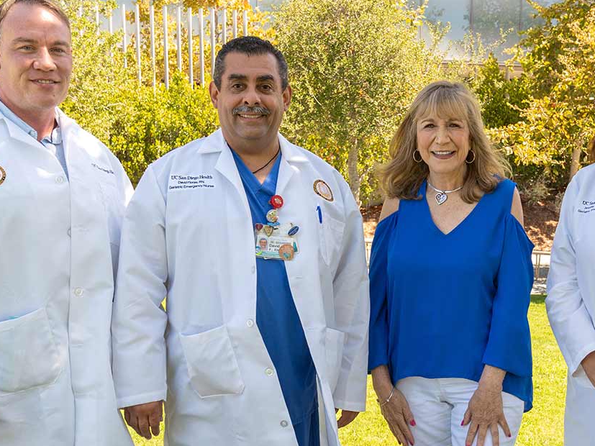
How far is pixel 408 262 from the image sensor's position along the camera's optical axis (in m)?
3.49

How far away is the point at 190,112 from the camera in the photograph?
21.1 metres

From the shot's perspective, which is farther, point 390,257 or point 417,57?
point 417,57

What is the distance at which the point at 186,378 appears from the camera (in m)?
3.56

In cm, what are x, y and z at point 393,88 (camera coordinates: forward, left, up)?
(1920, -207, 287)

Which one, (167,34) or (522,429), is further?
(167,34)

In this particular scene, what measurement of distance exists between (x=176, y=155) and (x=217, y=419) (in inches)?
42.0

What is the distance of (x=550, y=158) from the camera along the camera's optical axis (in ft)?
62.3

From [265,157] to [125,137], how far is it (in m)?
16.9

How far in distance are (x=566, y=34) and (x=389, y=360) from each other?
1879 centimetres

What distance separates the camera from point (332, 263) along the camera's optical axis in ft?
12.2

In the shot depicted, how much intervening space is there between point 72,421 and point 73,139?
1.11m

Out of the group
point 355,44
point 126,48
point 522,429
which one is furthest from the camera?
point 126,48

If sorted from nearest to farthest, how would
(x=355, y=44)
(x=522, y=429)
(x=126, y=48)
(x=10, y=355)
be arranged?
(x=10, y=355), (x=522, y=429), (x=355, y=44), (x=126, y=48)

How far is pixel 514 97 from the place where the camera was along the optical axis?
2439 centimetres

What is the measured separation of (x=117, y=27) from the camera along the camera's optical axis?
28.8 metres

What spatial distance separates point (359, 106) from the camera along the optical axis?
62.7 feet

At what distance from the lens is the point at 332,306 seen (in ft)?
12.1

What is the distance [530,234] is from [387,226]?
2066cm

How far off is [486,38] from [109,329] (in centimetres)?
2985

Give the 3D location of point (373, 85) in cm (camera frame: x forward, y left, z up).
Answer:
(1909, -163, 291)

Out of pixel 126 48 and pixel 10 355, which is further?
pixel 126 48

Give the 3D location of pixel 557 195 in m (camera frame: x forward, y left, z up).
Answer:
(26.21, -7.83, 0.85)
